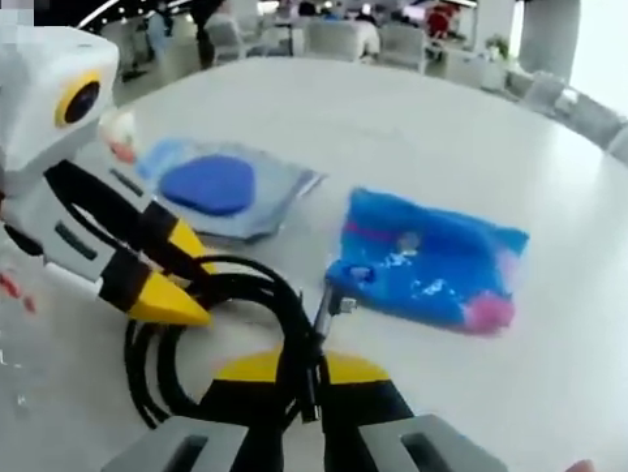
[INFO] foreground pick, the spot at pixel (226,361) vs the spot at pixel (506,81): The spot at pixel (226,361).
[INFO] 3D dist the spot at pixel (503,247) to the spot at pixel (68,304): 13.1 in.
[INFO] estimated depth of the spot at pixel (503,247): 6.2 in.
